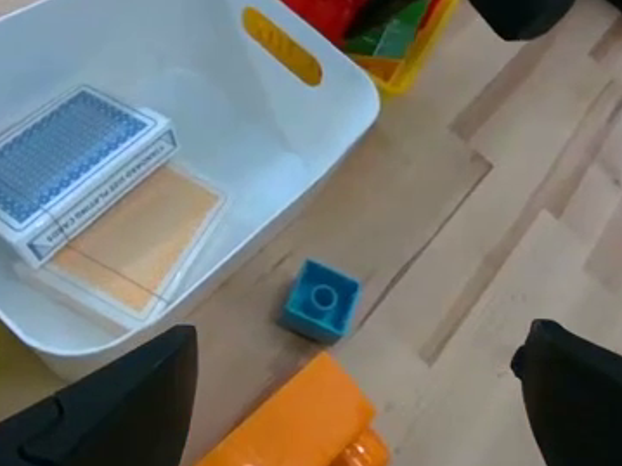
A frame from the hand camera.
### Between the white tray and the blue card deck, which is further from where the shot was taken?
the white tray

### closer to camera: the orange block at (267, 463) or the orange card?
the orange block

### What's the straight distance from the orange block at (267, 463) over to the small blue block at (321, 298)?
3 in

